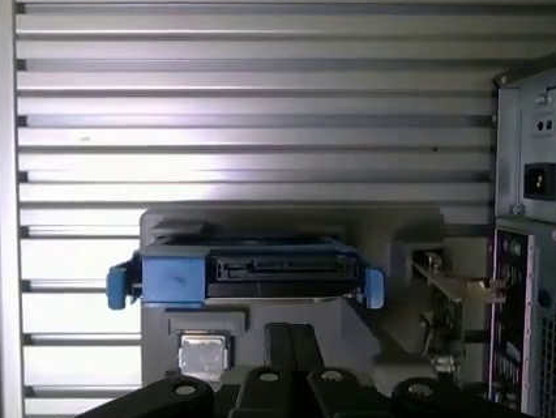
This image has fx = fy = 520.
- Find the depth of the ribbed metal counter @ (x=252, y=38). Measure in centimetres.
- From where the picture was taken, the ribbed metal counter @ (x=252, y=38) is about 36.3 centimeters away.
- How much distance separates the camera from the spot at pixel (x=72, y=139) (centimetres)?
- In camera coordinates, the spot at pixel (x=72, y=139) has a depth of 36.2 centimeters.
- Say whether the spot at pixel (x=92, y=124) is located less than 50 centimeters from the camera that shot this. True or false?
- True.
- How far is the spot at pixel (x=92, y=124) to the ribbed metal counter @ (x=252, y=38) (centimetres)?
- The direct distance between the spot at pixel (x=92, y=124) and the ribbed metal counter @ (x=252, y=38) works out to 13.0 centimeters.
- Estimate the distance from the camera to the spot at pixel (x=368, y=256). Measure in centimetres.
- The camera sees the spot at pixel (x=368, y=256) at a depth of 37.4 centimeters.
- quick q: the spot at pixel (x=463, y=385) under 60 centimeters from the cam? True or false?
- True.
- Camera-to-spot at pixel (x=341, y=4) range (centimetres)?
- The distance between the lens and the spot at pixel (x=341, y=4) is 36.5 centimeters.
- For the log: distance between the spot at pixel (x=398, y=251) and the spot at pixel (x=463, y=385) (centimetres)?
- The straight-line distance between the spot at pixel (x=398, y=251) and the spot at pixel (x=463, y=385) is 12.3 centimeters.
